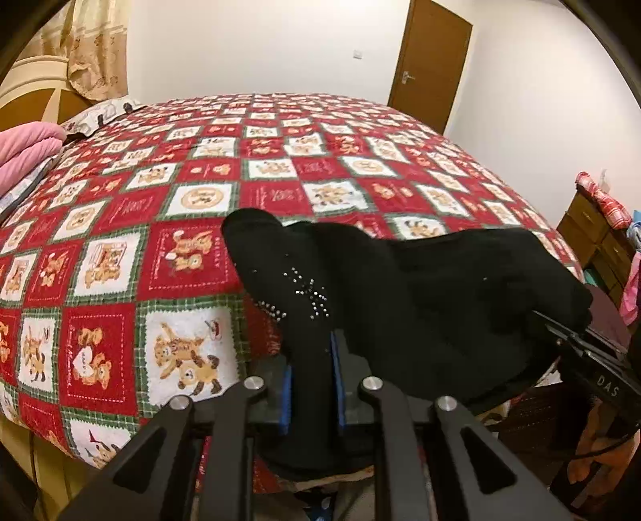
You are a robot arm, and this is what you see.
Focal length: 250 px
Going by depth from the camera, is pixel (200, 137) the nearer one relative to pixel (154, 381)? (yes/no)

no

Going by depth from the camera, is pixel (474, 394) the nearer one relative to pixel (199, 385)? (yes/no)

yes

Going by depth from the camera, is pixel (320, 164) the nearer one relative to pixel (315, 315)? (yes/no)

no

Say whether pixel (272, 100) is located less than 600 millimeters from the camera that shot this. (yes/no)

no

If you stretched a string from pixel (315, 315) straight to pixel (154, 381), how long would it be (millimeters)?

134 millimeters

